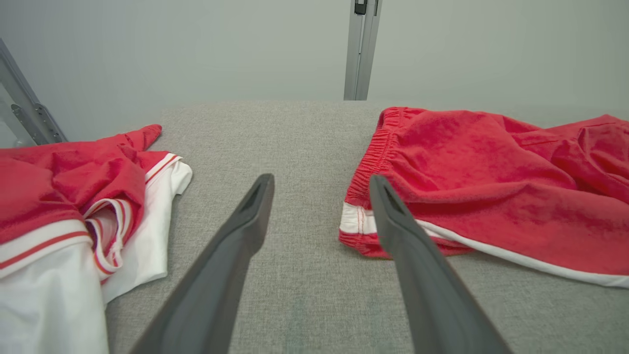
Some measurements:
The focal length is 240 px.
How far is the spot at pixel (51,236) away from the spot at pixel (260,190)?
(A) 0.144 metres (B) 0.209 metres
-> A
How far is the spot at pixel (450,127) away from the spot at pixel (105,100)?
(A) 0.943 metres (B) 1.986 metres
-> A
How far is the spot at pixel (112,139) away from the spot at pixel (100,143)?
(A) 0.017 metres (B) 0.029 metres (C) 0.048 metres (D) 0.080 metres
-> A
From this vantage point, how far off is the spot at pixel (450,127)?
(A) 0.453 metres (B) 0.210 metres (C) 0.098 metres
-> B
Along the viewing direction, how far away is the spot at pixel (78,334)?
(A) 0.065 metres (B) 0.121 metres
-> B
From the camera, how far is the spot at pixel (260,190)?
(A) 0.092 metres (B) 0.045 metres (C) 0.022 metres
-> A
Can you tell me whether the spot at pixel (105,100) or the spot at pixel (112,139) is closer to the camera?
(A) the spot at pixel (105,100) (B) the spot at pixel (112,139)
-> B
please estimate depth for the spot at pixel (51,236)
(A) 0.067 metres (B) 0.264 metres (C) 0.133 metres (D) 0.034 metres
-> C
